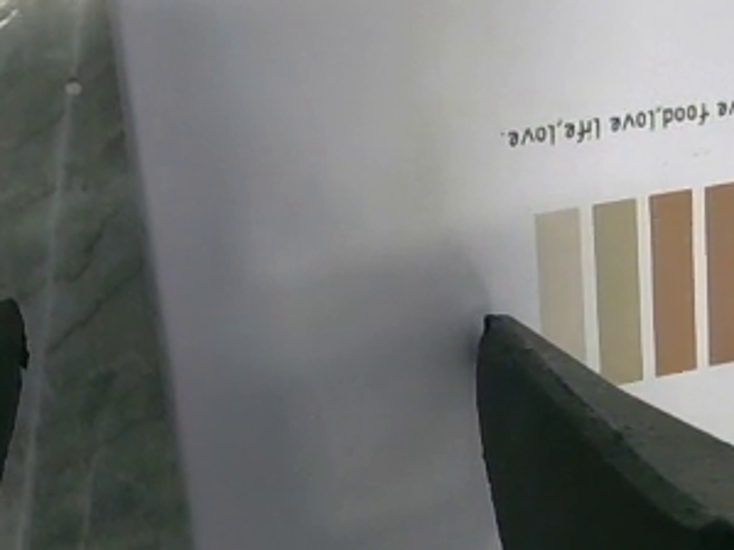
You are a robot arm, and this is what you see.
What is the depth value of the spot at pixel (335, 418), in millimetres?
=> It's about 149 millimetres away.
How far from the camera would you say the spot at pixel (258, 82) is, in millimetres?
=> Close to 134 millimetres.
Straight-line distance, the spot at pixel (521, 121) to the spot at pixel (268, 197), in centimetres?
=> Somewhere around 4.1 centimetres.
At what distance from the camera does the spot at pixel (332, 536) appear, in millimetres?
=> Estimated at 154 millimetres.
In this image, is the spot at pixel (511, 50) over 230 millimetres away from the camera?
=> no
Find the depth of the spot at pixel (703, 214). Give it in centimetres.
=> About 16.2 centimetres.
